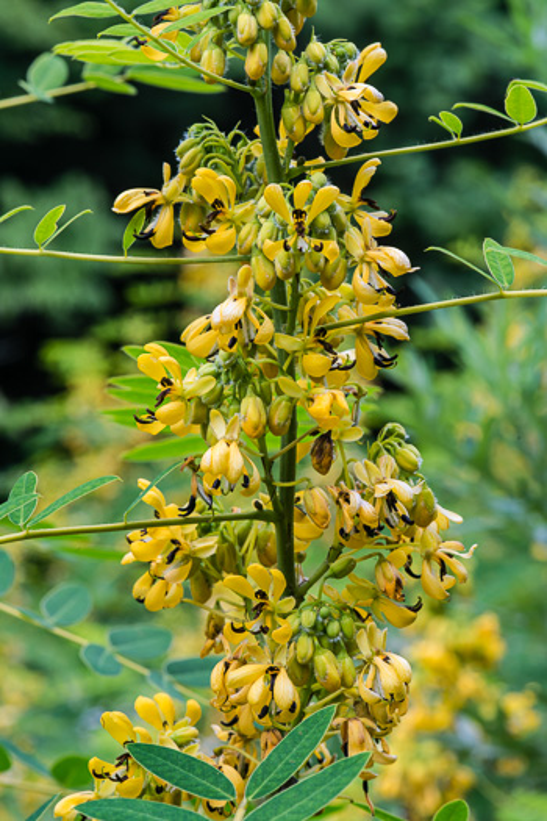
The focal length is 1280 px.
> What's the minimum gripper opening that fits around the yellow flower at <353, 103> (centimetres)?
around 2.1 centimetres
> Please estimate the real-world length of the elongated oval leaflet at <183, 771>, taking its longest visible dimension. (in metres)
around 0.027 metres
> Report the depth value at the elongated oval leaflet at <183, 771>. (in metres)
around 0.293 metres
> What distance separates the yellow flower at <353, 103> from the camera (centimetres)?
around 31.9 centimetres
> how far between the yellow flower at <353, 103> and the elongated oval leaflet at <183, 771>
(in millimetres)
around 167 millimetres
